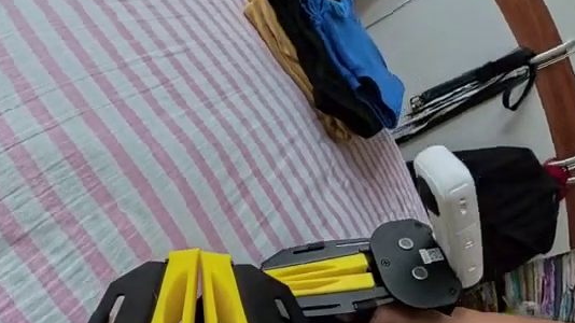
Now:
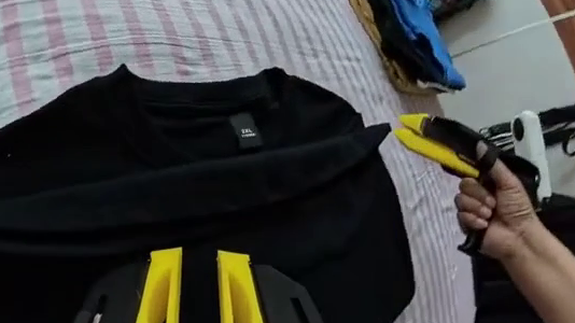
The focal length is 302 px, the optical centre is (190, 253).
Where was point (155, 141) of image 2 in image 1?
out of view
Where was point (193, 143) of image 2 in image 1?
out of view
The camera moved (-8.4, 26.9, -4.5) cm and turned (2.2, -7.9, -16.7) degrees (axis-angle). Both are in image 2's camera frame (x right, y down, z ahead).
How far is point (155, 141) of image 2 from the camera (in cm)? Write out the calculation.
Match in image 1: out of view, so can't triangulate
Depth ≈ 22.9 cm
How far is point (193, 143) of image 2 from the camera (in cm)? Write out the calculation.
Match in image 1: out of view, so can't triangulate
Depth ≈ 24.9 cm
